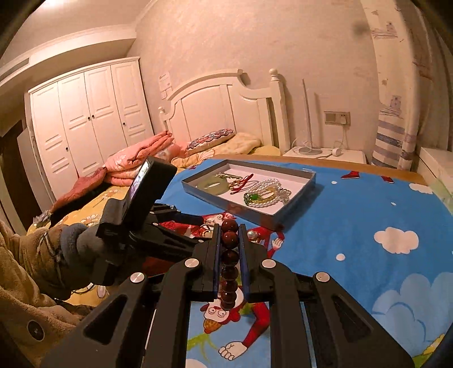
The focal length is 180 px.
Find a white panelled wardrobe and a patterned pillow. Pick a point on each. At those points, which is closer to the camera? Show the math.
White panelled wardrobe: at (88, 113), depth ≈ 154.9 cm
Patterned pillow: at (211, 139), depth ≈ 115.2 cm
Compare the depths: 115.2 < 154.9
Closer to the camera: patterned pillow
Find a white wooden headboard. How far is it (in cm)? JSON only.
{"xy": [213, 101], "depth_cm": 138.2}
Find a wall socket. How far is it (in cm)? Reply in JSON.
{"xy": [334, 118], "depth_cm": 88.9}
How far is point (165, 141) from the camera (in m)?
1.350
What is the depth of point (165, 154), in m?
1.318
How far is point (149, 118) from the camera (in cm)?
224.1
